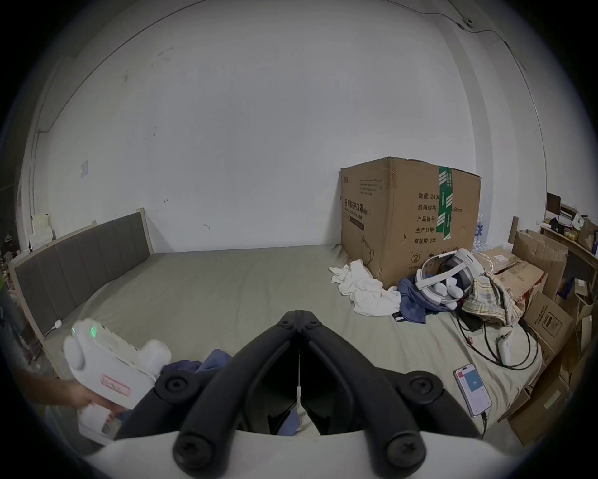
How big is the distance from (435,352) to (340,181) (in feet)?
3.371

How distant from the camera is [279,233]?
1171mm

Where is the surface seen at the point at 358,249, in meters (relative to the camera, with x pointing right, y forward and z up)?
(0.290, 0.828, -0.045)

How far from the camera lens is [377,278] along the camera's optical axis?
2.038ft

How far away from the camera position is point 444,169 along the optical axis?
1.551 feet

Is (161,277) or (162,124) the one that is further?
(162,124)

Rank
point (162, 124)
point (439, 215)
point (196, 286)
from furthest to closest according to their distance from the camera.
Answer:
point (162, 124)
point (196, 286)
point (439, 215)

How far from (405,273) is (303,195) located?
2.479ft

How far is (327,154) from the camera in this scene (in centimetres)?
102.4

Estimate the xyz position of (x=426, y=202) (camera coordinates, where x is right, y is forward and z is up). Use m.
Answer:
(0.446, 0.508, 0.130)

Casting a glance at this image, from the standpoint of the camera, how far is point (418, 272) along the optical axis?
0.539 metres

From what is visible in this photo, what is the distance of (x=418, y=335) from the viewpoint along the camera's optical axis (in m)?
0.383

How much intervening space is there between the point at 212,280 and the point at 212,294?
11.7 centimetres

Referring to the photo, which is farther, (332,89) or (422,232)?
(332,89)

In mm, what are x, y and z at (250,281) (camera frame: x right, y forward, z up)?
(-212, 742, -180)

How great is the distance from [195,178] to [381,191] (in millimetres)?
1124

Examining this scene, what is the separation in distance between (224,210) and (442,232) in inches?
47.68

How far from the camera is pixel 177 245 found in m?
1.164

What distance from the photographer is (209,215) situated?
1114 mm

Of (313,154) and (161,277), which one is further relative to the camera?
(313,154)

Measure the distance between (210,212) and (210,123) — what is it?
0.614 m

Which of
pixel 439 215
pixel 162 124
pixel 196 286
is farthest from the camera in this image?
pixel 162 124

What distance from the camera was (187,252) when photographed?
1130 mm
